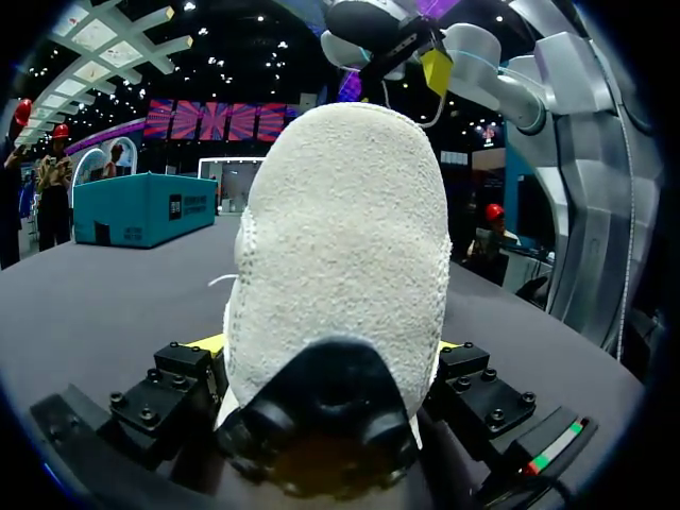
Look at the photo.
Operator: how far away is the point at <398, 363> from the camera in this shot
Robot: 5.3 cm
Operator: the camera and the point at <213, 202> less than 100 cm apart?
Robot: yep
Operator: distance from camera to the point at <445, 329>?
Robot: 17.6 cm
Operator: What depth would a depth sensor at the camera report for the point at <245, 181>?
Robot: 496.5 cm
Operator: The point at <184, 145> vs the point at <406, 135>: how much deeper into the scene is the first?
Robot: 408.6 cm
Operator: Depth of the point at <262, 186> from the viewer?
Robot: 6.1 cm
Operator: From the point at <245, 181>, how far is the point at <213, 202>?
Robot: 493.6 cm
